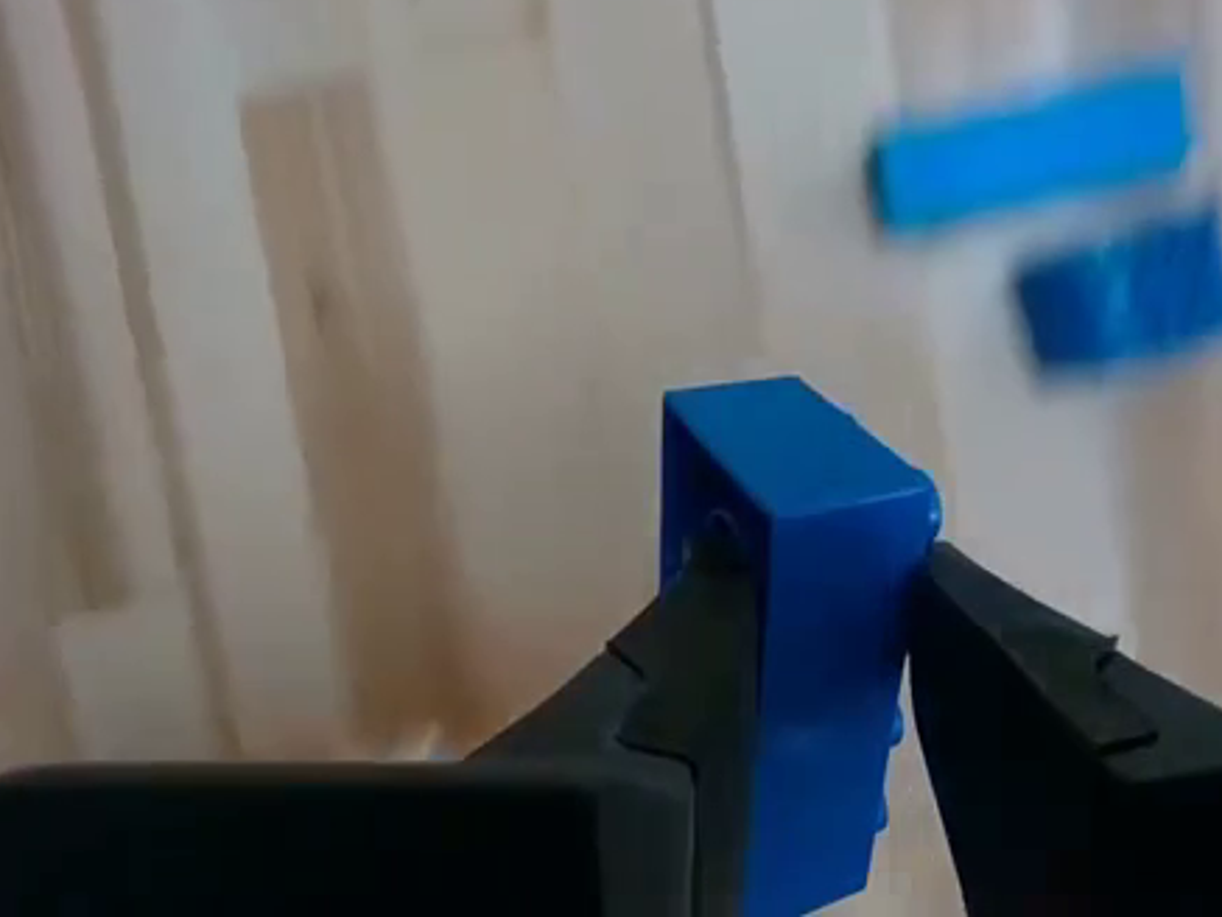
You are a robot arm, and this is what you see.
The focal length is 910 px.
What's the actual width across the blue block at <1097, 138>?
1 in.
Looking at this photo, what's the depth of the blue block at <1097, 138>?
9 in.
Next: overall length of the blue block at <1097, 138>.
3 in.
